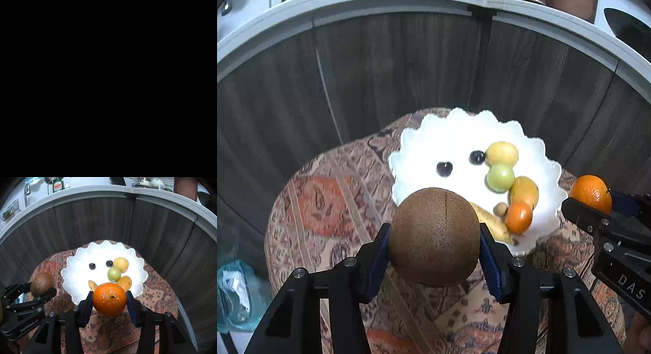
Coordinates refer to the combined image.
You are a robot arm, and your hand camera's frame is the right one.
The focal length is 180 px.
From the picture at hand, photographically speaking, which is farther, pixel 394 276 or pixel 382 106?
pixel 382 106

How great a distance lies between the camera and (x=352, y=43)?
0.878ft

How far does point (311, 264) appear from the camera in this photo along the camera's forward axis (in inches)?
8.03

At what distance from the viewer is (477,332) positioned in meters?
0.167

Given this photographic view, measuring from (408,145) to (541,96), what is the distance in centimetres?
35.8

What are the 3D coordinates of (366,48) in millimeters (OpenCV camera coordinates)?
(-141, -267, 293)

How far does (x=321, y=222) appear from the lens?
0.821ft

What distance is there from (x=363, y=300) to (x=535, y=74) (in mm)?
512

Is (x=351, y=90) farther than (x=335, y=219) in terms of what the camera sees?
Yes

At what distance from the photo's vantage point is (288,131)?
29.9 centimetres

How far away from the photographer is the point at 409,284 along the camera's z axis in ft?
0.688

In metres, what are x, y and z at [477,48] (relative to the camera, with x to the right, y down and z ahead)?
(0.134, -0.392, 0.451)

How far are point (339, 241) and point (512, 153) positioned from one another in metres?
0.316

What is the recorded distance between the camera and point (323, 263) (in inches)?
8.24

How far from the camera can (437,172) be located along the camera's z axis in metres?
0.320

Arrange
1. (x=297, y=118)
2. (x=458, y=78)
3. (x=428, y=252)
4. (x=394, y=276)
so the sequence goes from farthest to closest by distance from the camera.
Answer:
(x=458, y=78) > (x=297, y=118) > (x=394, y=276) > (x=428, y=252)

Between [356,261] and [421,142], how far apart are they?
0.265m

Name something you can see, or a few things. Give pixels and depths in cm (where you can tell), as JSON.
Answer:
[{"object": "white scalloped plate", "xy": [423, 144], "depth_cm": 32.1}, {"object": "mango", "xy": [524, 189], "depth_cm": 26.5}, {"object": "brown kiwi", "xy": [434, 237], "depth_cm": 8.6}, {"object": "patterned cloth", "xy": [322, 198], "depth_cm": 27.9}, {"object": "bluish plastic bag", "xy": [232, 297]}, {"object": "yellow fruit", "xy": [501, 153], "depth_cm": 30.2}]
